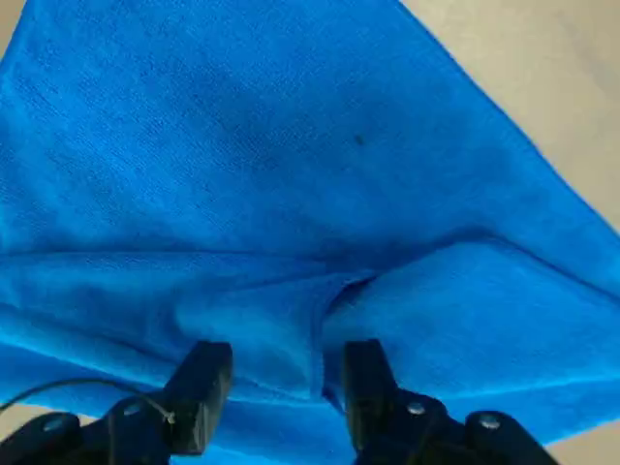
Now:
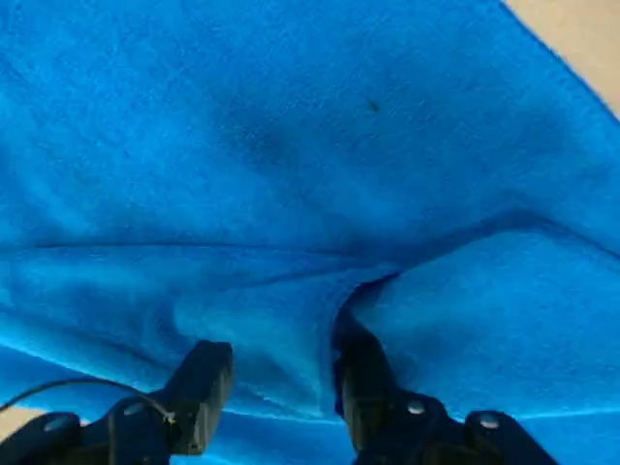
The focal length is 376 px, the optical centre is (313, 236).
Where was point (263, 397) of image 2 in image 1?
[259, 384]
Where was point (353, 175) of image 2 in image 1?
[339, 195]
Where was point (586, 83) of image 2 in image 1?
[519, 131]
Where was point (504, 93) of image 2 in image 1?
[459, 135]
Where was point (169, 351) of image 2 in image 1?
[172, 347]
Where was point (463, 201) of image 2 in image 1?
[427, 218]
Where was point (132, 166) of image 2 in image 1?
[143, 181]
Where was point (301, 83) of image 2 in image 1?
[299, 119]
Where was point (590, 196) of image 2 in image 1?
[523, 216]
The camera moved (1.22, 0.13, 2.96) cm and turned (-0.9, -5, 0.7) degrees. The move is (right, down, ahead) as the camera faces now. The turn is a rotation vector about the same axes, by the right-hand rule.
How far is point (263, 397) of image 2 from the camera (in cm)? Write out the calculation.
Match in image 1: (259, 384)
Lens distortion: small
Corrected for the turn = (259, 384) rotated by (0.9, 5, -0.7) degrees = (294, 376)
Parallax in x = 294 − 263 = 31 px
Pixels from centre = 294 − 313 = -19 px
Depth = (focal length × move right − pixels from centre × move ahead) / parallax = (376 × 1.22 − (-19) × 2.96) / 31 = (458.72 − (-56.24)) / 31 = 514.96 / 31 = 16.6 cm
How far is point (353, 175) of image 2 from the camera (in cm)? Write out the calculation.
Match in image 1: (339, 195)
Lens distortion: small
Corrected for the turn = (339, 195) rotated by (0.9, 5, -0.7) degrees = (372, 188)
Parallax in x = 372 − 353 = 19 px
Pixels from centre = 372 − 313 = 59 px
Depth = (focal length × move right − pixels from centre × move ahead) / parallax = (376 × 1.22 − 59 × 2.96) / 19 = (458.72 − 174.64) / 19 = 284.08 / 19 = 15.0 cm
